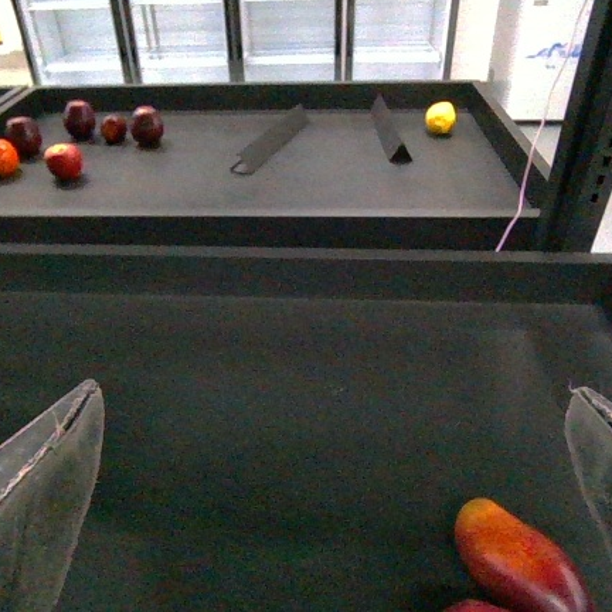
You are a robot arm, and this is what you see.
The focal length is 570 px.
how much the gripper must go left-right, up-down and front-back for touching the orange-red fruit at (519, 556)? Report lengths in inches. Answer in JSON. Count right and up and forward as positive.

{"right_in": 7.0, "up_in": -13.7, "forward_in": 8.0}

